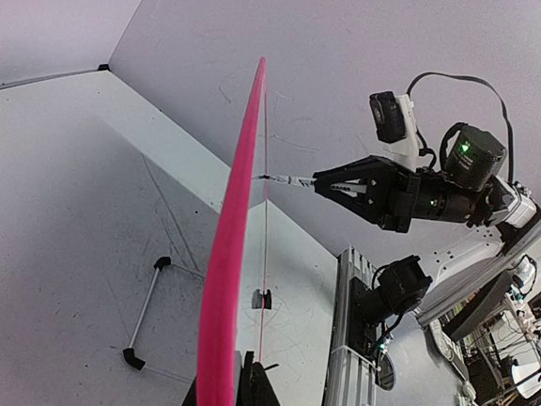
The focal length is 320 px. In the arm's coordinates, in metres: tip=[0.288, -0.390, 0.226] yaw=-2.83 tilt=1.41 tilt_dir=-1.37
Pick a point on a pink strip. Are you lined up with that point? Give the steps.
Pink strip: pixel (223, 282)
Where the gripper would land, going straight down: below the picture
Error right in the picture ~ -0.030 m
Error up in the picture ~ -0.005 m, ignoring height (the point only appears above the landing spot because of the viewpoint)
Picture right, in the arm's axes = (cos(yaw), sin(yaw)) = (cos(-2.83), sin(-2.83)) = (-0.952, -0.307)
Picture up, in the arm's axes = (-sin(yaw), cos(yaw)) = (0.307, -0.952)
Move = error right * picture right + error up * picture up = -0.030 * (-0.952, -0.307) + (-0.005) * (0.307, -0.952) = (0.027, 0.014) m
New position = tip + move = (0.288, -0.390) + (0.027, 0.014) = (0.315, -0.376) m
Distance to move = sqrt(0.027**2 + 0.014**2) = 0.030 m
Lined up (within 0.02 m)? 0.030 >= 0.02, so no
